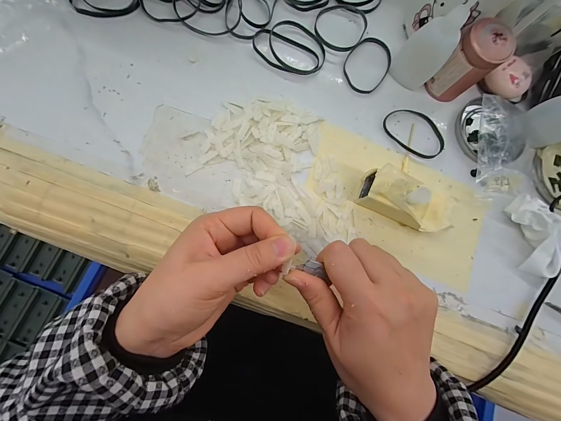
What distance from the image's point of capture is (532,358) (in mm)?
256

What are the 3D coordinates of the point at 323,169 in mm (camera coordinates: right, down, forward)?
(45, -42, 264)

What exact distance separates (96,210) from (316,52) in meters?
0.270

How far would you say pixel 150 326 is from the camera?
151 mm

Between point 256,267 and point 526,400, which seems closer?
point 256,267

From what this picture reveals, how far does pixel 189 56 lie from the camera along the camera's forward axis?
26.6 centimetres

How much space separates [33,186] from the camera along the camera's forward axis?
22.5 centimetres

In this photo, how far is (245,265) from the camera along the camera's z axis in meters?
0.155

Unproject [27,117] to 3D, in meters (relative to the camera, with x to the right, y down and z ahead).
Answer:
(-0.237, -0.087, 0.241)

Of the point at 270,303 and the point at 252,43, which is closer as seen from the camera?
the point at 270,303

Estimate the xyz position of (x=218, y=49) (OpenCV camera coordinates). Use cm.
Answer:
(-6.6, -16.9, 27.0)

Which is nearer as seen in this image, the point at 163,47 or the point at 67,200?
the point at 67,200

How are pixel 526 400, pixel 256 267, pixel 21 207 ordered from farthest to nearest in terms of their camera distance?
1. pixel 526 400
2. pixel 21 207
3. pixel 256 267

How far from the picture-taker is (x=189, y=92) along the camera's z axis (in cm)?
26.1

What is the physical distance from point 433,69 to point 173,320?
322 millimetres

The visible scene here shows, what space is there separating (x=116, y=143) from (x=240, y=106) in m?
0.124

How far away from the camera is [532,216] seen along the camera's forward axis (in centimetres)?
25.7

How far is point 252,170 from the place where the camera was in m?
0.254

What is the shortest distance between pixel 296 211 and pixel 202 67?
0.179 m

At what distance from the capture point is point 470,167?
0.276m

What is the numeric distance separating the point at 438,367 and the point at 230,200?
227 mm

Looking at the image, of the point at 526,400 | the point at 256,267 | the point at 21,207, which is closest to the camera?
the point at 256,267

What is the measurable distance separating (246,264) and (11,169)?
0.790 feet
